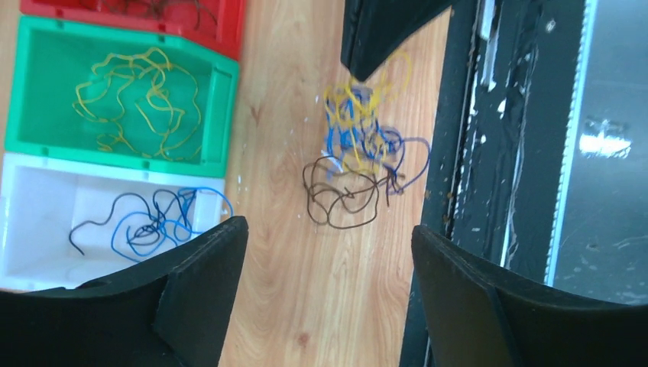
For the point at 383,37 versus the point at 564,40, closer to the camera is the point at 383,37.
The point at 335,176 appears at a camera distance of 14.8 inches.
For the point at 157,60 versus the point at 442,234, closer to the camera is the point at 157,60.
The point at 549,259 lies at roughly 15.1 inches from the camera.
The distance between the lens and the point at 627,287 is 15.3 inches.
